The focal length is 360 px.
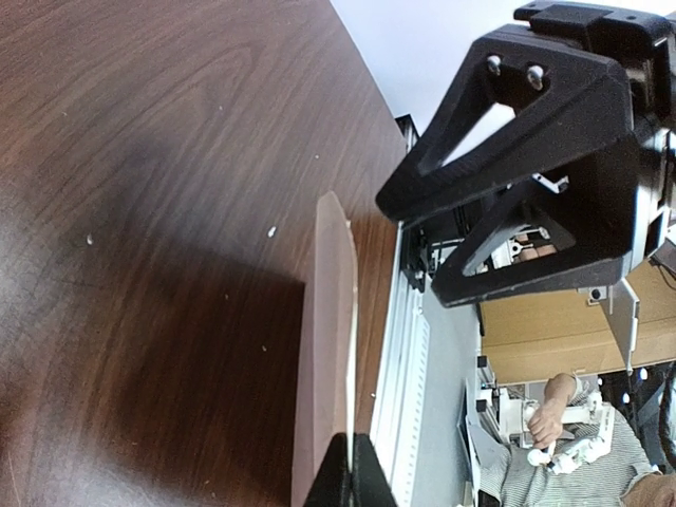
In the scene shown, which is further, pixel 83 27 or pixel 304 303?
pixel 304 303

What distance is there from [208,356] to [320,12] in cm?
40.5

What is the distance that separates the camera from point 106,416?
114 mm

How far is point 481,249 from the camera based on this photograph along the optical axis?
14.1 centimetres

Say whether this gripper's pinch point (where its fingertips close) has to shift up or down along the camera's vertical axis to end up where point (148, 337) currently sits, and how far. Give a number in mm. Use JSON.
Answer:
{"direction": "up", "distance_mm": 20}

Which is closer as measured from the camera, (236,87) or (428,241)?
(236,87)

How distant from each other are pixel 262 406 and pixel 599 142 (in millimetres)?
205

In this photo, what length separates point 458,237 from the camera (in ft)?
1.532

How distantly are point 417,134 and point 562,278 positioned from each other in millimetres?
569

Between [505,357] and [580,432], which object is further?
[505,357]

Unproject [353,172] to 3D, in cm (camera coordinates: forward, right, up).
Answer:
(36.2, 0.6, 9.5)

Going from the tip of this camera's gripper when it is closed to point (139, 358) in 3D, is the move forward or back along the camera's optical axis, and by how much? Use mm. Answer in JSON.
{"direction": "forward", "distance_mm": 42}

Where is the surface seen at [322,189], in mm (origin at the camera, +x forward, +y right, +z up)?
(300, -21, 64)

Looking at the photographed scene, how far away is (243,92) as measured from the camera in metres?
0.224

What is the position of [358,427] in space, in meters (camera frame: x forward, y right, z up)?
(0.287, 0.010, -0.141)

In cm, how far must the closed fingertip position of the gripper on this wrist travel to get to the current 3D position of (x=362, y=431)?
22.1

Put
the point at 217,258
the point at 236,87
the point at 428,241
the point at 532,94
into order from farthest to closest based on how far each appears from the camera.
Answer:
the point at 428,241, the point at 236,87, the point at 217,258, the point at 532,94

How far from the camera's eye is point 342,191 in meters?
0.334

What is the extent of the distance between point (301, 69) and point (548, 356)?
2.756m

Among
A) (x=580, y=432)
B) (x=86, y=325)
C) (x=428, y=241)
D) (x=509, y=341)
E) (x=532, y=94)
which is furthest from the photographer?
(x=509, y=341)

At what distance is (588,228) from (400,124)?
539 millimetres

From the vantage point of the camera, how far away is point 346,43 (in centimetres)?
41.4

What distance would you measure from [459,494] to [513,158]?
657mm

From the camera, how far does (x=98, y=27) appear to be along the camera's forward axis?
0.124 metres

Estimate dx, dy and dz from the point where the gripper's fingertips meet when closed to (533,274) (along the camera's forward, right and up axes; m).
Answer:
(0.026, 0.068, 0.049)

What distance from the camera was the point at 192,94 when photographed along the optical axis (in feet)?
0.599

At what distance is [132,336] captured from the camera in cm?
13.4
